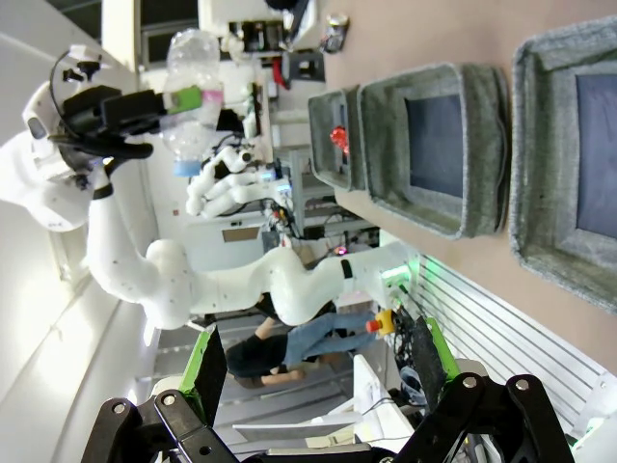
Along the viewing direction, how far away is the surface at (87, 193)?
Answer:
about 429 mm
is the surface at (489, 339) further away than 1400 mm from cam
Answer:
no
What's the range from the camera to the surface at (48, 44)?
Answer:
about 2128 mm
Which one is more distant from the lens: the surface at (599, 109) or the surface at (464, 95)?
Answer:
the surface at (464, 95)
how far away is the surface at (599, 109) from the surface at (200, 149)
Answer:
about 420 mm
How far from the camera would you say the surface at (200, 149) is?
Answer:
about 371 mm
Taking depth into account, what's the distance between the surface at (87, 193) and the surface at (211, 340)?
Answer:
about 419 mm
